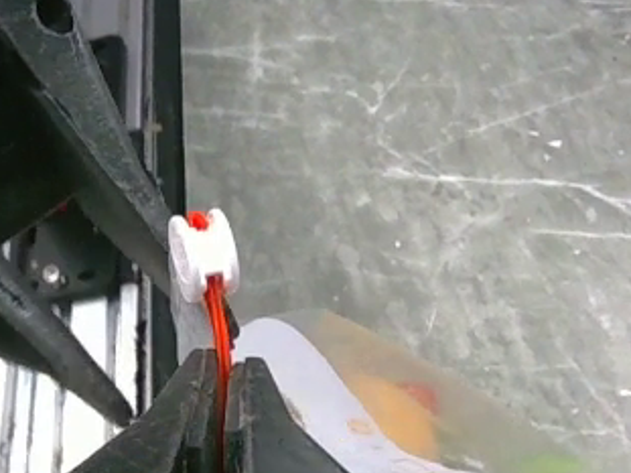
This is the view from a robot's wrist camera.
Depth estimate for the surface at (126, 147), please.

18.1 cm

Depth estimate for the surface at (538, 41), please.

48.1 cm

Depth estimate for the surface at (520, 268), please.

41.0 cm

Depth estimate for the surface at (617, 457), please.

35.5 cm

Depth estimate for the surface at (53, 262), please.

45.7 cm

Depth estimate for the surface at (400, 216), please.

43.9 cm

